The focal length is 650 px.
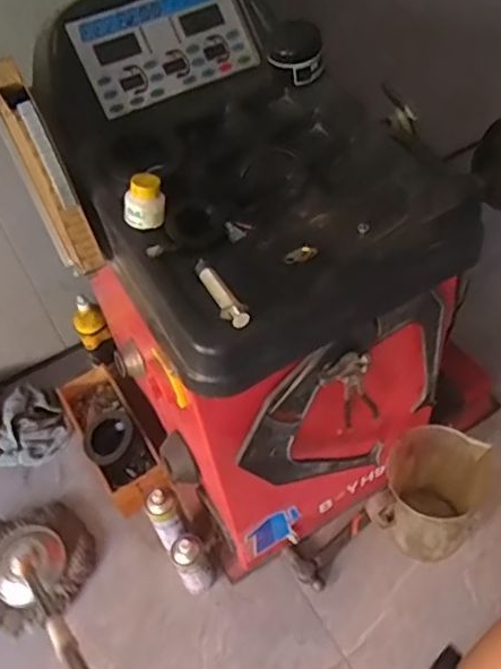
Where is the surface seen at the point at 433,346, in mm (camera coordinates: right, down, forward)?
(315, 21, 1110)

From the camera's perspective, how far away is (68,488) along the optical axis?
1.51 m

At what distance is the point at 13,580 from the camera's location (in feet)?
4.35

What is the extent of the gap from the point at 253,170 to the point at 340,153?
0.501 ft

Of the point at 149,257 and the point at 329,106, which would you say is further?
the point at 329,106

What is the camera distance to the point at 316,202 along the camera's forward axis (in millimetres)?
902

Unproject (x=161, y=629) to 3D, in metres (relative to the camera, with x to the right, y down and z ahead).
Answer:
(-0.174, 0.577, 1.295)

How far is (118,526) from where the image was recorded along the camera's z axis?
1406 mm

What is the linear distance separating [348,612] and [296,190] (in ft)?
3.16

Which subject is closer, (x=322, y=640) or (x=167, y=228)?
(x=167, y=228)

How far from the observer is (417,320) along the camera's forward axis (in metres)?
1.03

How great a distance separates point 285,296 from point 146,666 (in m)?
0.85

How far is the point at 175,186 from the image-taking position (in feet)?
2.95

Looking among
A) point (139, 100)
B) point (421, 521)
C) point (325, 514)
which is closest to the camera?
point (139, 100)

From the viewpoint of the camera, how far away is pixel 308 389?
3.086 ft

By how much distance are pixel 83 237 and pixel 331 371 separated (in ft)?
1.30

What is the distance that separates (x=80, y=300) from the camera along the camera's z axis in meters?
1.53

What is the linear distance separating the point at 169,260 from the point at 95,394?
793 millimetres

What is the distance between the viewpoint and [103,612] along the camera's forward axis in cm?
131.8

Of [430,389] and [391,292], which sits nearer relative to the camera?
[391,292]

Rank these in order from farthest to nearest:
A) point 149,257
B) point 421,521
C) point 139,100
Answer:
point 421,521 > point 139,100 > point 149,257

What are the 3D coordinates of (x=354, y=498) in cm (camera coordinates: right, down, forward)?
(21.2, 33.3, 132.5)

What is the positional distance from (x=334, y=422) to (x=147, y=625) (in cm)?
58.4
